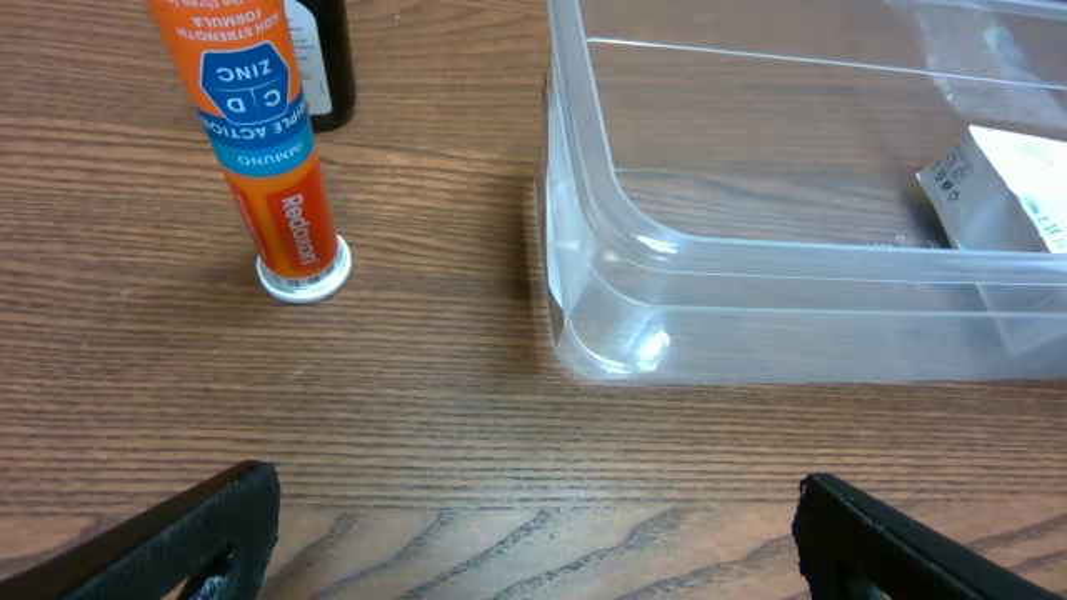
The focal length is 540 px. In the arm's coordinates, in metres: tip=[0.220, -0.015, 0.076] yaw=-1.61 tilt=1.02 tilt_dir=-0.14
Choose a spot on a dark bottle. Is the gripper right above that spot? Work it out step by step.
Dark bottle: at (324, 47)
Spot straight below the gripper: (485, 556)
Gap right in the picture ≈ -0.079 m
Gap up in the picture ≈ 0.177 m
Picture right, in the arm's axes = (cos(yaw), sin(yaw)) = (cos(-1.61), sin(-1.61)) = (-0.039, -0.999)
Picture up, in the arm's axes = (-sin(yaw), cos(yaw)) = (0.999, -0.039)
Move = gap right × picture right + gap up × picture up = -0.079 × (-0.039, -0.999) + 0.177 × (0.999, -0.039) = (0.180, 0.072) m
Target = tip + move = (0.220, -0.015) + (0.180, 0.072) = (0.400, 0.057) m
Distance to move = √(0.180² + 0.072²) = 0.194 m
Lined up (within 0.02 m)? 0.194 ≥ 0.02, so no
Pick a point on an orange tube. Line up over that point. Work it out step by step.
Orange tube: at (227, 39)
Spot straight below the gripper: (485, 556)
Gap right in the picture ≈ -0.072 m
Gap up in the picture ≈ 0.089 m
Picture right, in the arm's axes = (cos(yaw), sin(yaw)) = (cos(-1.61), sin(-1.61)) = (-0.039, -0.999)
Picture up, in the arm's axes = (-sin(yaw), cos(yaw)) = (0.999, -0.039)
Move = gap right × picture right + gap up × picture up = -0.072 × (-0.039, -0.999) + 0.089 × (0.999, -0.039) = (0.092, 0.068) m
Target = tip + move = (0.220, -0.015) + (0.092, 0.068) = (0.312, 0.053) m
Distance to move = √(0.092² + 0.068²) = 0.114 m
Lined up already (within 0.02 m)? 0.114 ≥ 0.02, so no
